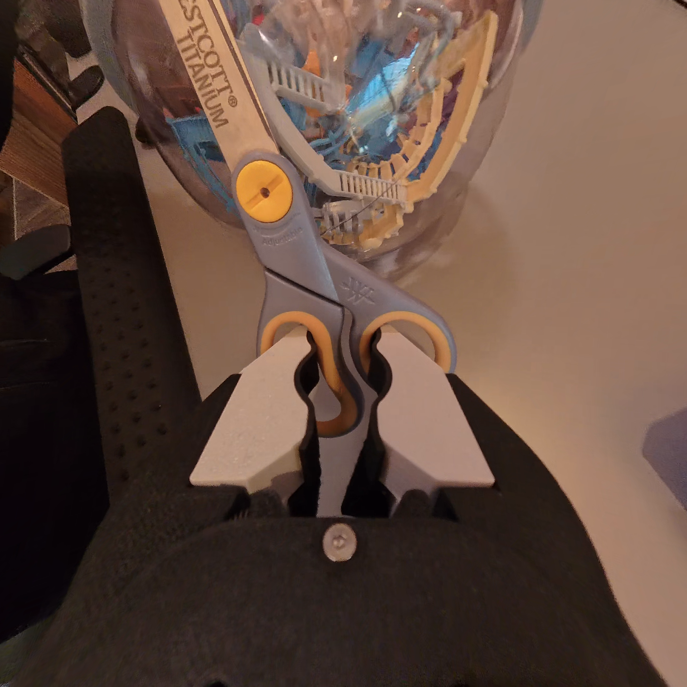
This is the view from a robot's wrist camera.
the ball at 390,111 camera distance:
4.4 inches.
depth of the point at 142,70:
4.5 inches.
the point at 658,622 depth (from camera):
5.9 inches.
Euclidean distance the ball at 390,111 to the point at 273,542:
5.6 inches.
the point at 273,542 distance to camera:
1.9 inches.
